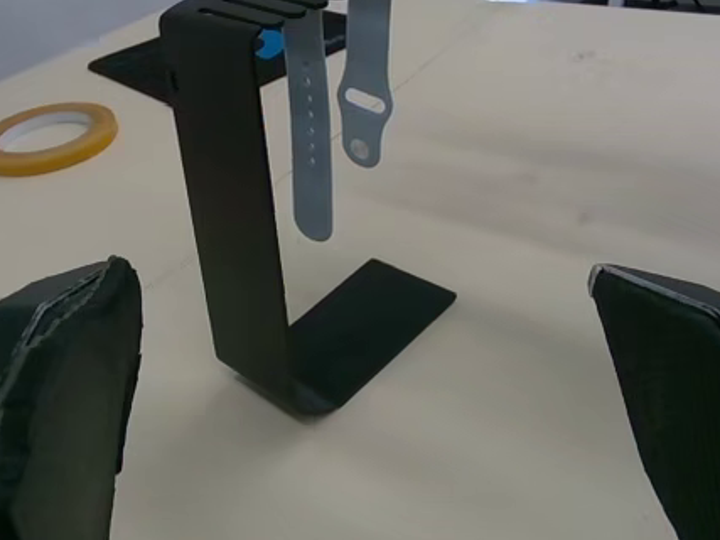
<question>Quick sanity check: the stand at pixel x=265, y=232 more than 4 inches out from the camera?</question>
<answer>yes</answer>
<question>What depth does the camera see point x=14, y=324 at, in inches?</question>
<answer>2.6</answer>
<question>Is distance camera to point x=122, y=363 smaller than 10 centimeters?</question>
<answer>yes</answer>
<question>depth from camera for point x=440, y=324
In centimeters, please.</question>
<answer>32.1</answer>
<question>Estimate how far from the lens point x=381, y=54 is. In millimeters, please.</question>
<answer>252</answer>
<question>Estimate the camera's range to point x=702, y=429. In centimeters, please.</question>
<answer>7.9</answer>
